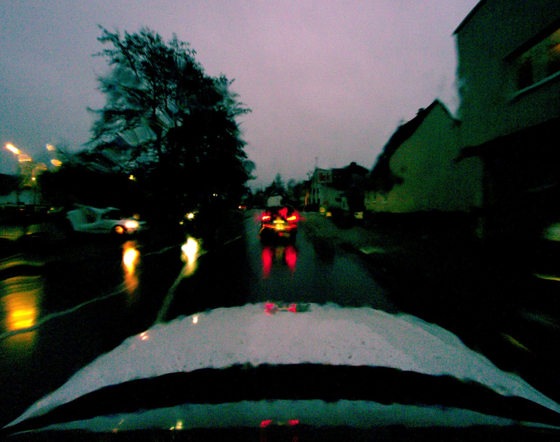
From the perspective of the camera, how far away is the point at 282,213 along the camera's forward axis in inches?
498

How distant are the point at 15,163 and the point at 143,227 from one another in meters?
15.4

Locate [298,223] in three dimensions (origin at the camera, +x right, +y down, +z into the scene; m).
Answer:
(0.92, 0.08, 12.65)

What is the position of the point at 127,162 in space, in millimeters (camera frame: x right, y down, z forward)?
(-12078, -4657, 20772)

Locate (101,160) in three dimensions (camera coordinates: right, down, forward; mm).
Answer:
(-13463, -4510, 19818)

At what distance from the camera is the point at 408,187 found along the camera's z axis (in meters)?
18.6

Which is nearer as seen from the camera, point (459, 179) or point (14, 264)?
point (14, 264)

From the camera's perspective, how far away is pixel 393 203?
18.5 metres

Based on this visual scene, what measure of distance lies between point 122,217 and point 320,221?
50.4ft

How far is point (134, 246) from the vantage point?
44.6 feet

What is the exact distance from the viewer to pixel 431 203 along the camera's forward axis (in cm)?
1887

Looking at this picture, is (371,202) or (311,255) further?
(371,202)

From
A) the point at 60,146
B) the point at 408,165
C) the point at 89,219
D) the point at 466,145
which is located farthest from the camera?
the point at 60,146

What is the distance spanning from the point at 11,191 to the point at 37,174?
5901 centimetres

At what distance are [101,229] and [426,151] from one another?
21226mm

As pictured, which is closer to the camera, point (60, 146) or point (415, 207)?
point (415, 207)

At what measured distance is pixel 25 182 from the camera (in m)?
19.9

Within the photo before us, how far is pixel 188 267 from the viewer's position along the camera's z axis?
6.93 metres

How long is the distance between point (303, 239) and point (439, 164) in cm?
1349

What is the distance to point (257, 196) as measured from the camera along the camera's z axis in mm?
12584

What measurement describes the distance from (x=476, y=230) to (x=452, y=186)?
12452 millimetres

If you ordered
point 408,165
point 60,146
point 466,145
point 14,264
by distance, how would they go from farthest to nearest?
point 60,146 > point 408,165 > point 466,145 > point 14,264

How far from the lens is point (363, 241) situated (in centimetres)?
1004
